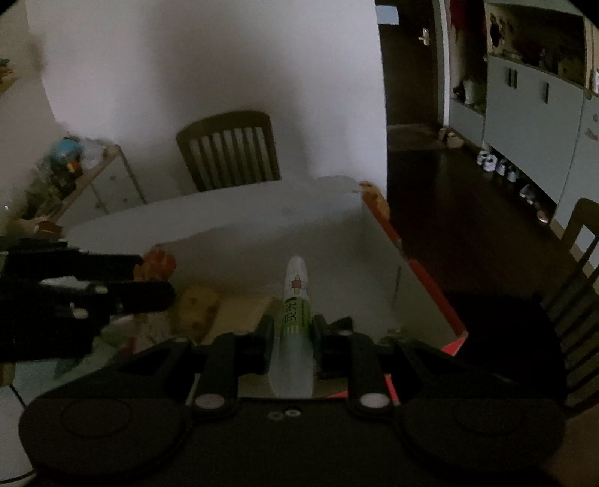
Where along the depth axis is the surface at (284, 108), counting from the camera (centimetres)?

108.1 cm

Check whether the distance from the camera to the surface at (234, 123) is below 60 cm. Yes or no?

no

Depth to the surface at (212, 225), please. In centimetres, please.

51.1 cm

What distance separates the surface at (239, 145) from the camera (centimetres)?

117.0 cm

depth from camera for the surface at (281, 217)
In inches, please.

12.6 in

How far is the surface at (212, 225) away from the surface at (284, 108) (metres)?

0.819 m

